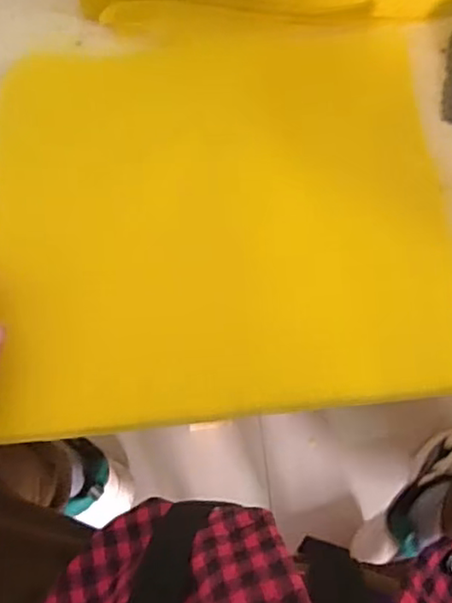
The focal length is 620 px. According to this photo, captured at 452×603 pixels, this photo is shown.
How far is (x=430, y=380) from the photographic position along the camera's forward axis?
0.44m

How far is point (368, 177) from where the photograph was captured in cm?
49.2

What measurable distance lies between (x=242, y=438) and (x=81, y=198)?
475mm

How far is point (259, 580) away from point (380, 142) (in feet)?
1.13

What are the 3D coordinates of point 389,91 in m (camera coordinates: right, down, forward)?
(0.137, -0.176, 0.510)

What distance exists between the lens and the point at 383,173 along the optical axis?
0.49 m

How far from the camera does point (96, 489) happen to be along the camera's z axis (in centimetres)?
73.3

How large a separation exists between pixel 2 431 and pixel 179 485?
0.45 meters

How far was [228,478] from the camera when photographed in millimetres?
829

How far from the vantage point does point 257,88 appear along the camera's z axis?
0.51 metres

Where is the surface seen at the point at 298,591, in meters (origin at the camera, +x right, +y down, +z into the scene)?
(0.036, 0.141, 0.302)

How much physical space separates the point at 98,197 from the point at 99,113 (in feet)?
0.24

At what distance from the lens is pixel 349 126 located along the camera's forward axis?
1.645 ft

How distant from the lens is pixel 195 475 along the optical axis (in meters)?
0.83

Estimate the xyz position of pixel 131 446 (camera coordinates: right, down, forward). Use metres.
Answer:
(-0.128, 0.196, 0.842)

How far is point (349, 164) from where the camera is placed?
49.6 centimetres

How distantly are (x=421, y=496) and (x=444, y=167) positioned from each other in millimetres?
382
